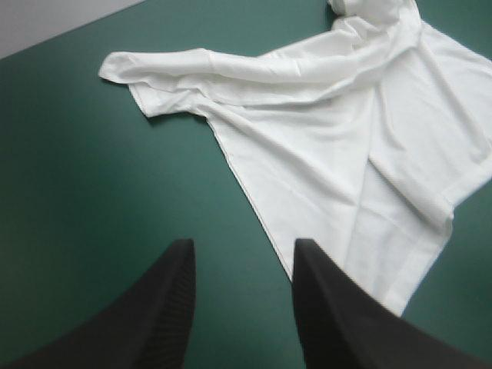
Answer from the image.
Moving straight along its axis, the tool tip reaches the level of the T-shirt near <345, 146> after 37.9 cm.
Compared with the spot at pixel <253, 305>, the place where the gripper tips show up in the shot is higher.
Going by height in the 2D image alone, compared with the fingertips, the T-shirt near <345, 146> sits higher.
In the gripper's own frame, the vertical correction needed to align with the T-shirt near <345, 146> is 8.3 cm down.
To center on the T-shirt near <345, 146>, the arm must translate right.
